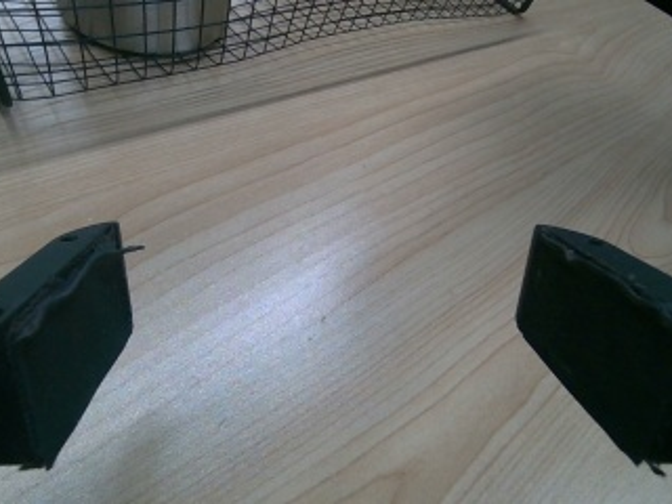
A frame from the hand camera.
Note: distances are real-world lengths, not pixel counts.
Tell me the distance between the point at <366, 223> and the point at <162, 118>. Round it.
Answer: Approximately 10 centimetres
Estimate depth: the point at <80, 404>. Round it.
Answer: Approximately 8 centimetres
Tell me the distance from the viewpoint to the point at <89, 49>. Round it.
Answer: Approximately 21 centimetres
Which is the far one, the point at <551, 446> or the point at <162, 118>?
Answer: The point at <162, 118>
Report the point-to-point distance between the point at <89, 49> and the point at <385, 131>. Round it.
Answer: Approximately 15 centimetres
